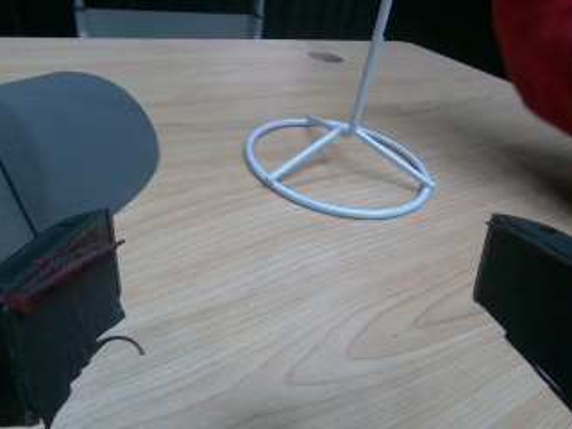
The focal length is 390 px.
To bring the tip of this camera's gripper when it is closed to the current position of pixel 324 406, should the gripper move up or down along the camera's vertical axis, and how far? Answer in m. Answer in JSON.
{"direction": "down", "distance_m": 0.063}

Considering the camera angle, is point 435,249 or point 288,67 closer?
point 435,249

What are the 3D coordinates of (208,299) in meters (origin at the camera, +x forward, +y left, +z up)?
(0.173, 0.035, -0.038)

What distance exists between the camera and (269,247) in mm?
208

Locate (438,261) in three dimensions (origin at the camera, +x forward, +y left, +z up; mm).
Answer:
(223, -85, -27)

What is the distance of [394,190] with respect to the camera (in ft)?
0.911

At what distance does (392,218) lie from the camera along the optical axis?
0.820 ft

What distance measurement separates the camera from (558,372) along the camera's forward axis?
0.247 feet

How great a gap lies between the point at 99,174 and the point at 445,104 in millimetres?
391

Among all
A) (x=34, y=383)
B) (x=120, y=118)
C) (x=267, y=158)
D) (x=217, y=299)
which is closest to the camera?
(x=34, y=383)

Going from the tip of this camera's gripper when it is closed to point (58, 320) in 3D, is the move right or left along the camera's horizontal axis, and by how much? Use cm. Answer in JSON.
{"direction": "left", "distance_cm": 4.1}

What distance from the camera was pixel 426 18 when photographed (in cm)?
148.1

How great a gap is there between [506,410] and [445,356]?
28 mm

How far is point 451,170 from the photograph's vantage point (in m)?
0.319

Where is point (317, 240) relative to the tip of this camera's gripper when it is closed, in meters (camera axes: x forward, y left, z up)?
(0.106, -0.015, -0.007)

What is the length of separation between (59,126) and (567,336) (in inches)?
9.37

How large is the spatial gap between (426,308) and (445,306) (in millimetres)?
11

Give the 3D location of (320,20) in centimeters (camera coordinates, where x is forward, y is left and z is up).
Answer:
(244.3, -21.5, 121.5)

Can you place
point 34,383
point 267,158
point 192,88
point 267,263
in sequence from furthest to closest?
point 192,88, point 267,158, point 267,263, point 34,383

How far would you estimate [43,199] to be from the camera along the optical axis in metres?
0.176

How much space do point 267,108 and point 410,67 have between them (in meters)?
0.311

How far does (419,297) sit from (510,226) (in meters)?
0.120

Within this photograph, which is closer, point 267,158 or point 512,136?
point 267,158

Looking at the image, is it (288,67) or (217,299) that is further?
(288,67)

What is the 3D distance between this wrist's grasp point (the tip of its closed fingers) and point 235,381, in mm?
66

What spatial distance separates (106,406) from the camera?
5.04 inches

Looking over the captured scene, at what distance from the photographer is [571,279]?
72 mm
